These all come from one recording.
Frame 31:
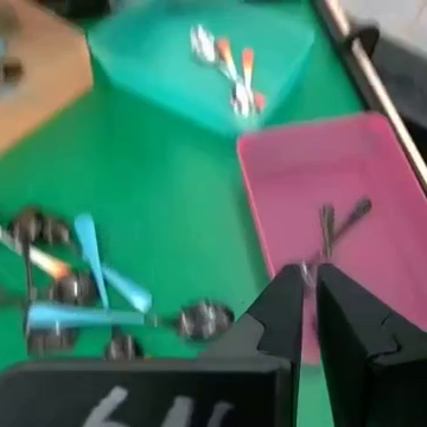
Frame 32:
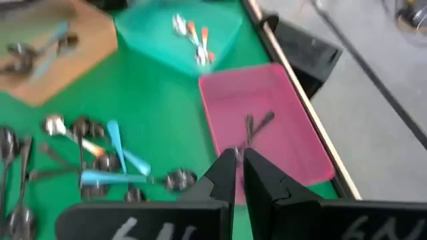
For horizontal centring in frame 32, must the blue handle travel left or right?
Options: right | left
right
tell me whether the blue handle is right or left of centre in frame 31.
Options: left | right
left
